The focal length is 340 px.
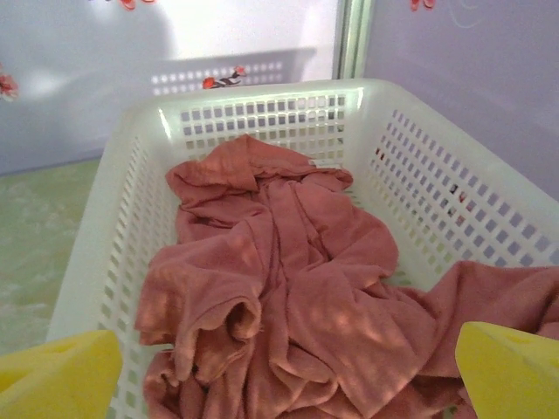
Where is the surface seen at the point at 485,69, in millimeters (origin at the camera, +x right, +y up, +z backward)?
(194, 134, -321)

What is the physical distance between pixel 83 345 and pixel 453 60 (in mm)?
399

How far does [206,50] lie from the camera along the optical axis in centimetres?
43.7

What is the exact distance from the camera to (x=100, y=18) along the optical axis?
0.378 metres

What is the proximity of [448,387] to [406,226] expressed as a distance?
0.470 feet

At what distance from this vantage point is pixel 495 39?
0.304 m

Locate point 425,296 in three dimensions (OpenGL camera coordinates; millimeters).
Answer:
(96, -58, -227)

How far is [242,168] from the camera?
12.85 inches

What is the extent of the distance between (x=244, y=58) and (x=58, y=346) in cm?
44.8

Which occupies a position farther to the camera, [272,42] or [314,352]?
[272,42]

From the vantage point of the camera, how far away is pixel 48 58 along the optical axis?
38.2 cm

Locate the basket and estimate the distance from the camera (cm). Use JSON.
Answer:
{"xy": [261, 101], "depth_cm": 33.0}

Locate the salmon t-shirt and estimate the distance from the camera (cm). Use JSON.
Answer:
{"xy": [288, 279], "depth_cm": 24.2}

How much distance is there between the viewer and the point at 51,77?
39.3 centimetres

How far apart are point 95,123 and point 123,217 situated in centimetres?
29.5

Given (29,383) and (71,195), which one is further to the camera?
(71,195)

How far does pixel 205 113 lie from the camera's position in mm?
323

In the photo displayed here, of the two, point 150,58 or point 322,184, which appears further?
point 150,58

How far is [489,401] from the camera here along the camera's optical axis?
81 millimetres
